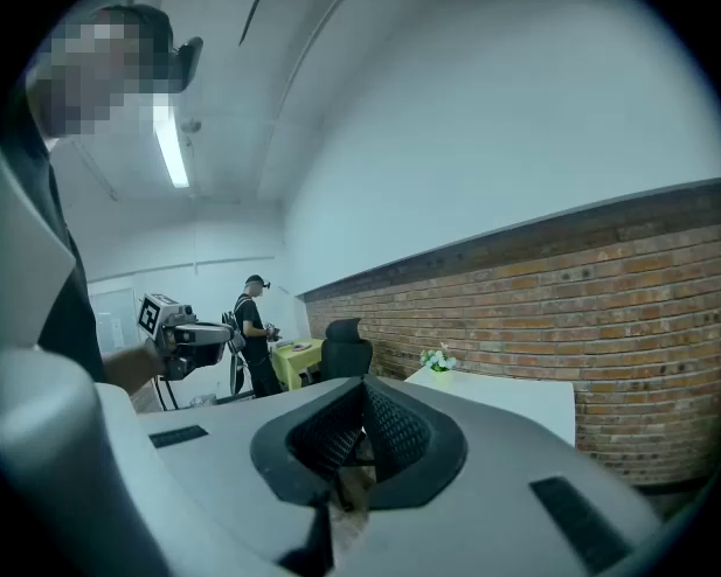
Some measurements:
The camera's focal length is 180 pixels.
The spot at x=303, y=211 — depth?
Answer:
approx. 202.4 cm
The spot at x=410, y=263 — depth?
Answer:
approx. 107.8 cm
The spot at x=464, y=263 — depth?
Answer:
approx. 80.4 cm
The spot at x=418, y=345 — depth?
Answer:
approx. 109.4 cm
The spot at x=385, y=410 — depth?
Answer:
approx. 7.7 cm
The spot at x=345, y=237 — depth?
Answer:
approx. 136.2 cm
